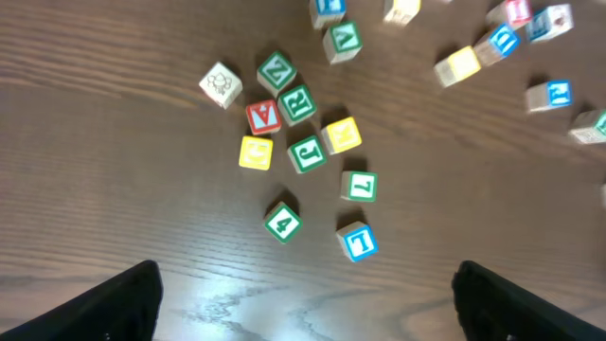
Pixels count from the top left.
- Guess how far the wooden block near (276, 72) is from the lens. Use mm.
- ~309 millimetres
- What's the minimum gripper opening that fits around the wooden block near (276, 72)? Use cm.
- ~3.4 centimetres
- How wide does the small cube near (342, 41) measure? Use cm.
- ~3.9 centimetres
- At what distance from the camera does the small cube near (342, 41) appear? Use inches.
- ~12.6 inches
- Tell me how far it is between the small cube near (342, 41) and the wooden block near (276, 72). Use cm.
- ~7.7 centimetres
